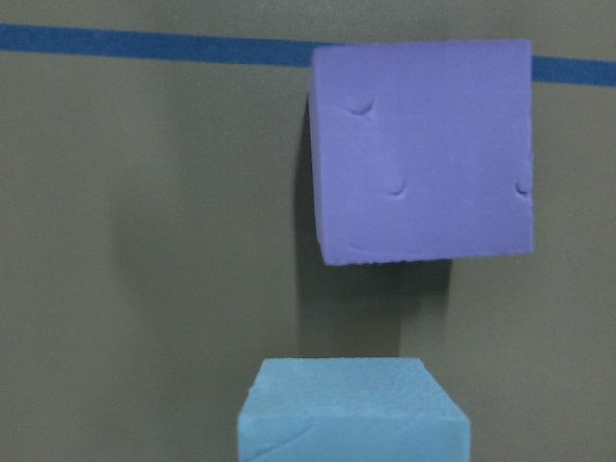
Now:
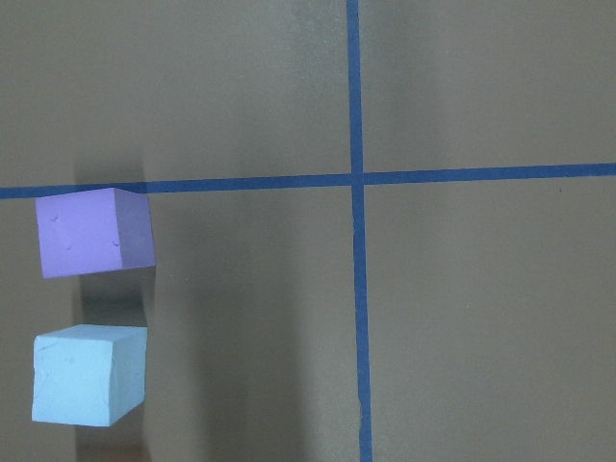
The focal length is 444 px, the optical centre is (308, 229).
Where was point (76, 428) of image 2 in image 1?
out of view
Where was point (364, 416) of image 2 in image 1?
out of view
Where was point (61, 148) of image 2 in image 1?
out of view
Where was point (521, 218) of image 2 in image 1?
out of view
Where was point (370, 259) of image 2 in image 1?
out of view
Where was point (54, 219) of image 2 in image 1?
[362, 114]
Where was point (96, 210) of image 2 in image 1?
[481, 97]
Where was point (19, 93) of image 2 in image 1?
out of view
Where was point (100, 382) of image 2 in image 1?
out of view
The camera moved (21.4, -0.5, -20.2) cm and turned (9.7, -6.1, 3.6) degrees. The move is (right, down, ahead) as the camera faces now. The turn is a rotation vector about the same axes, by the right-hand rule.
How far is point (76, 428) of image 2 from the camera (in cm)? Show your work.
Same point in image 1: out of view, so can't triangulate
Estimated depth: about 38.1 cm
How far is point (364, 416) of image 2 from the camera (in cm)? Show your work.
Same point in image 1: out of view, so can't triangulate
Estimated depth: about 36.7 cm
